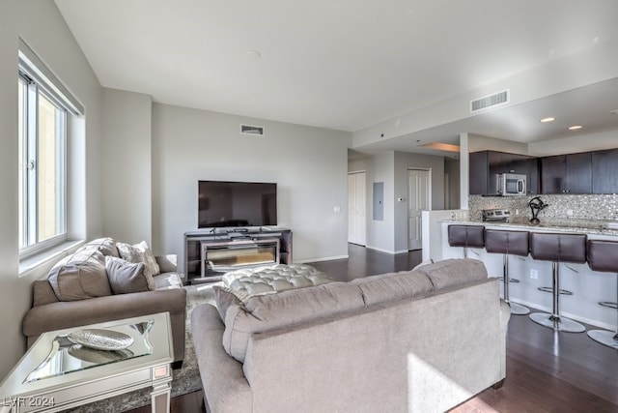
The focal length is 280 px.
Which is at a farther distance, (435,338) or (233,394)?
(435,338)

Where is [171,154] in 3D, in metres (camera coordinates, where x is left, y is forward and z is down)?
(2.19, 4.49, -0.83)

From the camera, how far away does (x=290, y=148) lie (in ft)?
17.9

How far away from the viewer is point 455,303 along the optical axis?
157 cm

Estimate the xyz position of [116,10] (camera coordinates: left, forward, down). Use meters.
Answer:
(1.56, 2.28, -1.58)

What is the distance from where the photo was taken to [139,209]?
13.2ft

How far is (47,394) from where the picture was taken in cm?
102

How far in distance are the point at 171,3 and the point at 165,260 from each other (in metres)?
2.62

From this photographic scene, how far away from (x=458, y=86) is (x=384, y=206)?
3.54 metres

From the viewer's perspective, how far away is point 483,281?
1.77 metres

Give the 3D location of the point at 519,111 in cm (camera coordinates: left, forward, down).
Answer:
(-263, 351, -118)

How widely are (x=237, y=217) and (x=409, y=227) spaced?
4294 mm

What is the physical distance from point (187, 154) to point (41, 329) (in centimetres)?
336

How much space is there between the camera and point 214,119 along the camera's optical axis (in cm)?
479

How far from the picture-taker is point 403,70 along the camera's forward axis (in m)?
3.23

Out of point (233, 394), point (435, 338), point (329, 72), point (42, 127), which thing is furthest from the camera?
point (329, 72)

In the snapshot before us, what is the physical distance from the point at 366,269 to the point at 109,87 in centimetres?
487

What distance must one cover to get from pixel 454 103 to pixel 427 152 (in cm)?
292

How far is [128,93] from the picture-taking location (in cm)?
395

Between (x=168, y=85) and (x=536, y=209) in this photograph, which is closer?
(x=168, y=85)

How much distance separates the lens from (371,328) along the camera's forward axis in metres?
1.25

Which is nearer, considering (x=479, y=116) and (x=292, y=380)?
(x=292, y=380)

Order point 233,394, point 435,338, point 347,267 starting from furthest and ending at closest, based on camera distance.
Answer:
point 347,267 > point 435,338 > point 233,394
